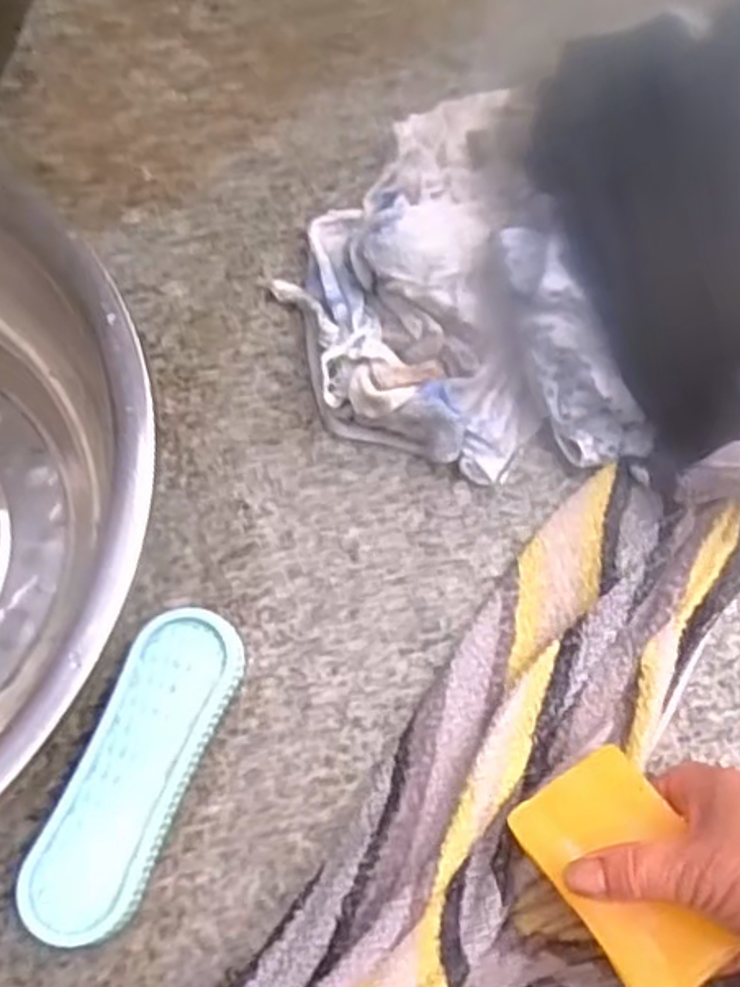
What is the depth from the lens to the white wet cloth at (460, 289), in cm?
51.9
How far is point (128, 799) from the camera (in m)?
0.429
